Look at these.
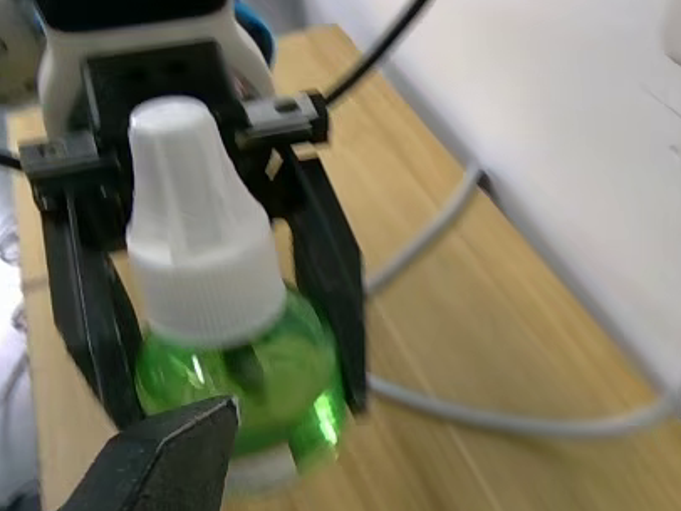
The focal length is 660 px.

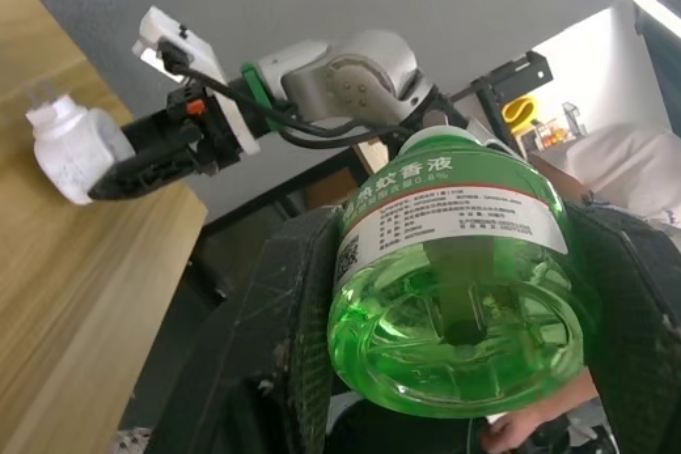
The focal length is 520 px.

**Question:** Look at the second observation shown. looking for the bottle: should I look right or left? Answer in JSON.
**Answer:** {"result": "right"}

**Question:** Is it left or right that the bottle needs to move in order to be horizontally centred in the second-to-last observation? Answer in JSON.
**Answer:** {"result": "right"}

